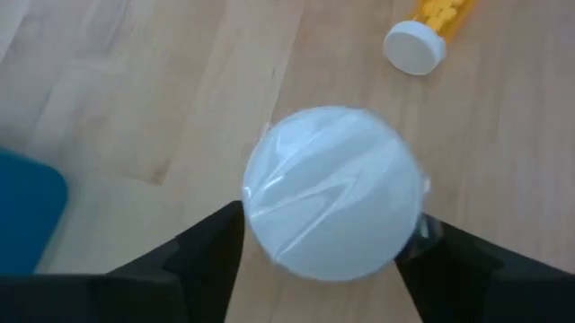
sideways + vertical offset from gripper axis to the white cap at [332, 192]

Move 0.000 metres to the right and 0.025 metres up to align with the white cap at [332, 192].

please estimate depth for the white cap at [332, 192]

That's 0.069 metres.

